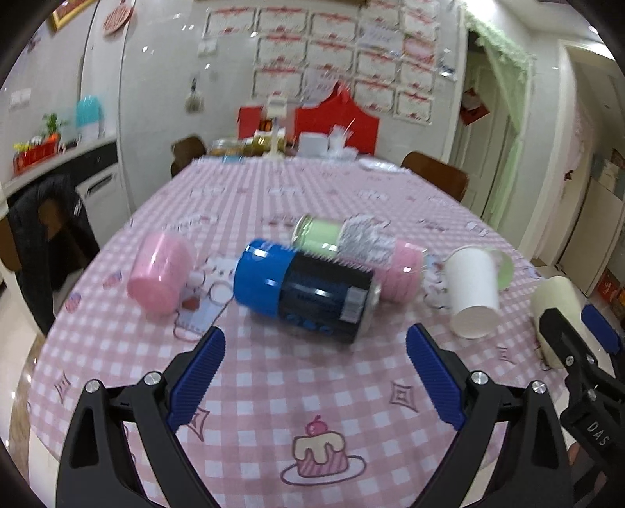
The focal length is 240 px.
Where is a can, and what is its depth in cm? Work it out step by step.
Pixel: (315, 293)
Endpoints: (237, 264), (372, 310)
Apparent span = √((372 − 237)² + (310 − 264)²) = 143 px
Physical span ≈ 11.0 cm
Depth = focal length × physical span / apparent span = 240 × 11.0 / 143 = 18.5 cm
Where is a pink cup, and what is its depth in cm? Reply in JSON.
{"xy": [166, 256], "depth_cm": 19.6}
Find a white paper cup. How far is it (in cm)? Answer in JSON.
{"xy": [469, 267], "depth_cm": 21.9}
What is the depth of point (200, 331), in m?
0.193
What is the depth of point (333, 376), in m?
0.174
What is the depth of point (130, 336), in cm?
17.0
